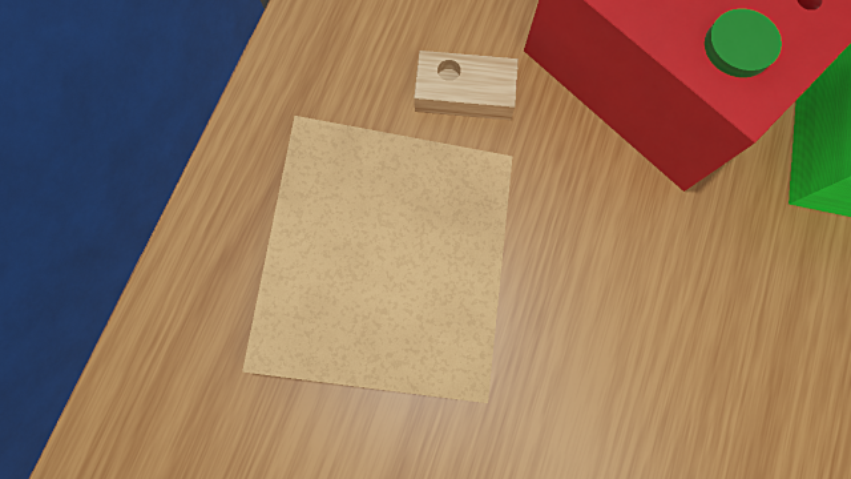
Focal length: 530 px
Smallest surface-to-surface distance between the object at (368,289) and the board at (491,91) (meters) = 0.023
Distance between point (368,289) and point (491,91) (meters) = 0.145
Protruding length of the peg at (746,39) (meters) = 0.007
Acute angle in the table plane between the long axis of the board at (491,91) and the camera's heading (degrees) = 84
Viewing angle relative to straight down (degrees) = 13
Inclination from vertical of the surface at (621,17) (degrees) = 90
